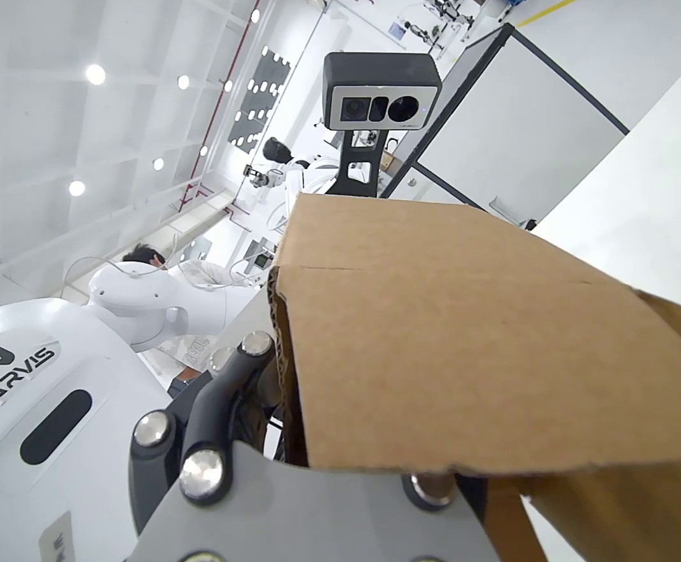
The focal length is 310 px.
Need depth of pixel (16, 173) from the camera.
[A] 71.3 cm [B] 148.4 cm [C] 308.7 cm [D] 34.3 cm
C
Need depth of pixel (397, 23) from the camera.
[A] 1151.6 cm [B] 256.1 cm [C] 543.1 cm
C
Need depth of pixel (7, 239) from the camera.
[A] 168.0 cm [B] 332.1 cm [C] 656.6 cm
B
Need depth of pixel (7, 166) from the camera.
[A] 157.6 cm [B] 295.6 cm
B
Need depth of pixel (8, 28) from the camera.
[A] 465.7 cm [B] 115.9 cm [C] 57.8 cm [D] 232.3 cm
D
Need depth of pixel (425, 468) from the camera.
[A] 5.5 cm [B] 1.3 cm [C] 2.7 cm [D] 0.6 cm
A
